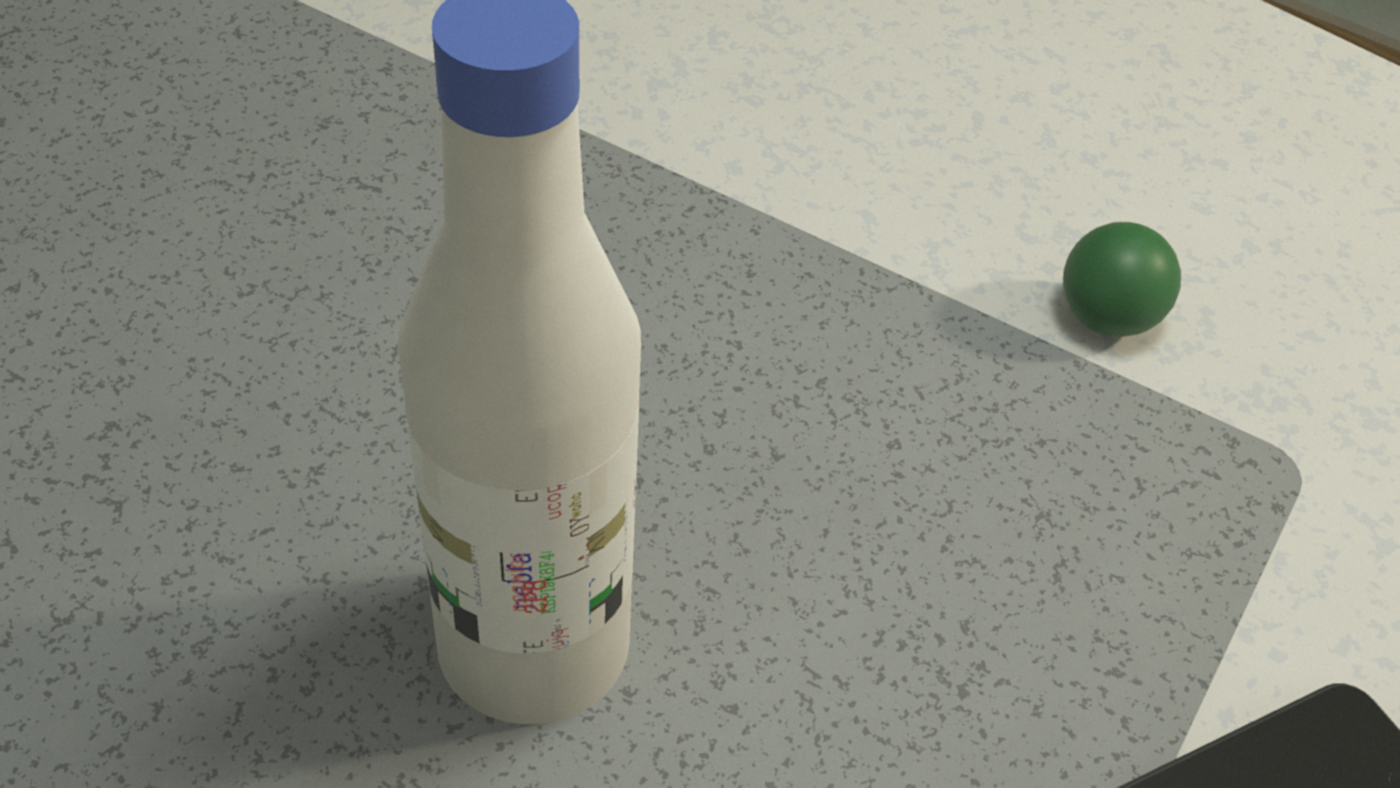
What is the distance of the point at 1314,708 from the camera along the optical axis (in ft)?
1.590

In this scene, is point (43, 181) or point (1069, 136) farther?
point (1069, 136)

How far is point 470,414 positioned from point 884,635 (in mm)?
188

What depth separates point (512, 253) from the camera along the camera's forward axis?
1.144 feet

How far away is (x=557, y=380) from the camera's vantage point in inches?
14.50

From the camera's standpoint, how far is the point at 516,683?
458mm

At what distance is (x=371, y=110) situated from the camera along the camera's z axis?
0.660 metres

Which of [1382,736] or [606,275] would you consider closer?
[606,275]

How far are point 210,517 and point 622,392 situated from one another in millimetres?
200

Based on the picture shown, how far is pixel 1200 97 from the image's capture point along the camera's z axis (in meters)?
0.699

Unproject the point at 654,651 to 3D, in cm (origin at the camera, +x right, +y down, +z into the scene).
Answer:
(-1.4, 8.1, 49.5)

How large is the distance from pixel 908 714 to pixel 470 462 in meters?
0.177

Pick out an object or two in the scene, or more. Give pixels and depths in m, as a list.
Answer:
- ball (1122, 279): 0.568 m

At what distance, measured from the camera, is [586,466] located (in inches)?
15.41

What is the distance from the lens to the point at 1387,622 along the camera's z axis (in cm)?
51.9

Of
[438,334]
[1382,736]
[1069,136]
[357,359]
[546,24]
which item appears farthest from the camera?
[1069,136]

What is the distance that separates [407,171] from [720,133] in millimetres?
131

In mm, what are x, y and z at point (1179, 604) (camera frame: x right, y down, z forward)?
(157, 69, 518)
